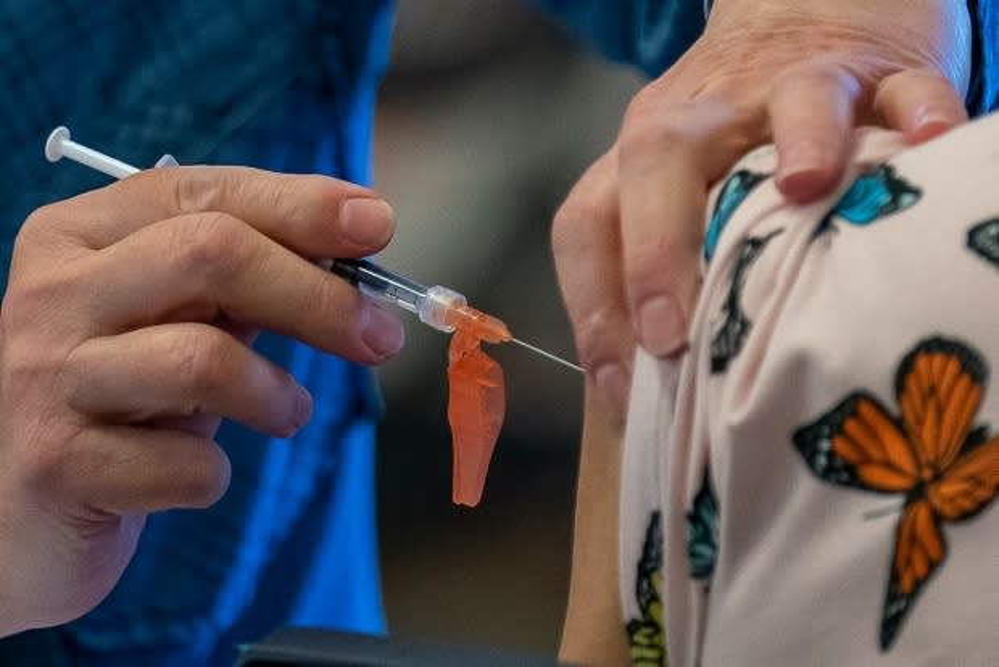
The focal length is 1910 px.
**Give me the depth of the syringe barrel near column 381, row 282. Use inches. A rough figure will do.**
Its depth is about 21 in.

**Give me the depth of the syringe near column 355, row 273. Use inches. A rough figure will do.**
Its depth is about 21 in.

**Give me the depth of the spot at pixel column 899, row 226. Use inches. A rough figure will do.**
Its depth is about 15 in.

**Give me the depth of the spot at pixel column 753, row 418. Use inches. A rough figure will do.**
Its depth is about 15 in.

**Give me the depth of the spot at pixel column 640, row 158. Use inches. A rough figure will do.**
Its depth is about 18 in.

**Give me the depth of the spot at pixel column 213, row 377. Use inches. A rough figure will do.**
Its depth is about 20 in.

